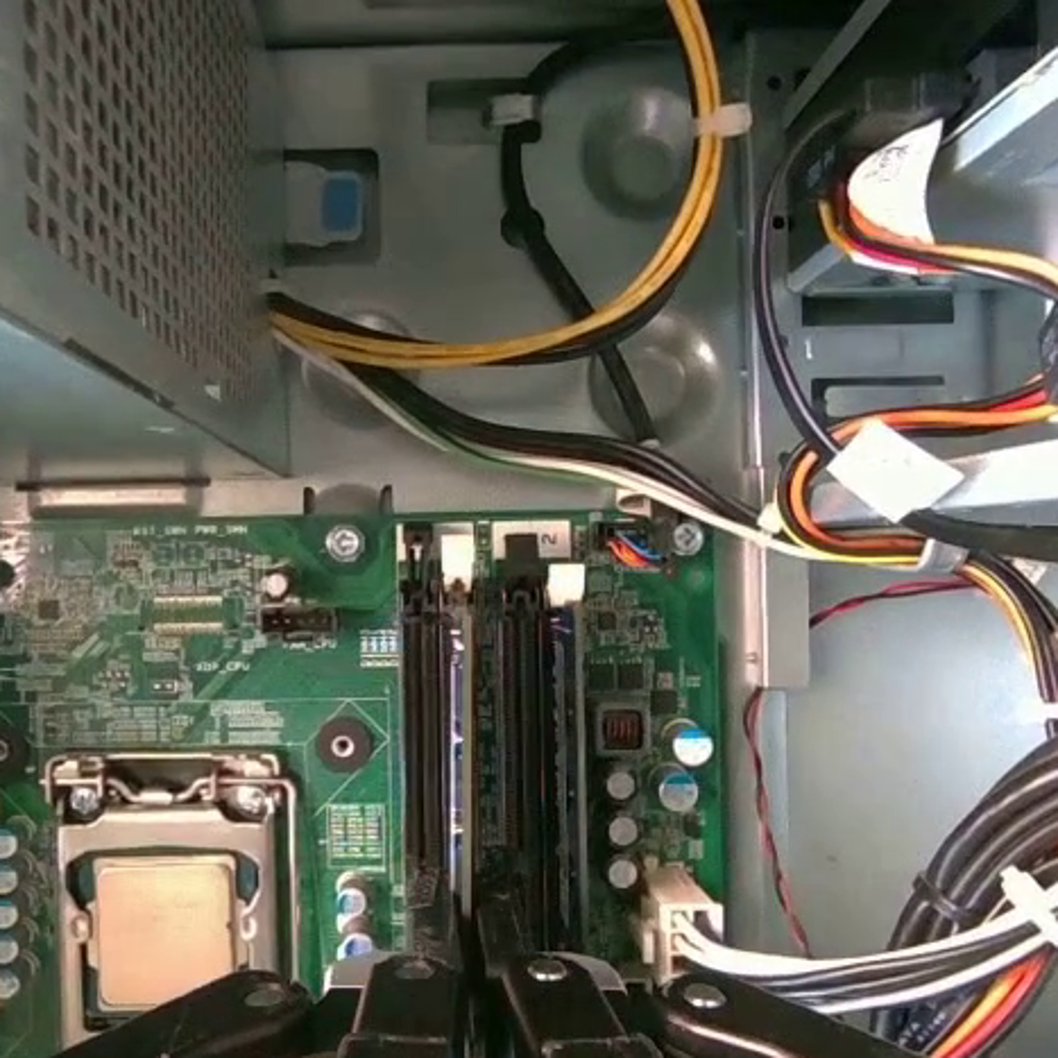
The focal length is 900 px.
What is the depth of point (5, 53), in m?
0.07
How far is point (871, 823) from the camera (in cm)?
20.4
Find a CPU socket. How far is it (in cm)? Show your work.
Position in the image: (166, 920)
Endpoints: (60, 900), (295, 885)
Apparent span = sqrt((295 - 60)^2 + (900 - 885)^2) = 235 px
True span: about 4.9 cm
Distance = focal length * true span / apparent span = 900 * 4.9 / 235 = 18.8 cm
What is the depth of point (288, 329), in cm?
17.9
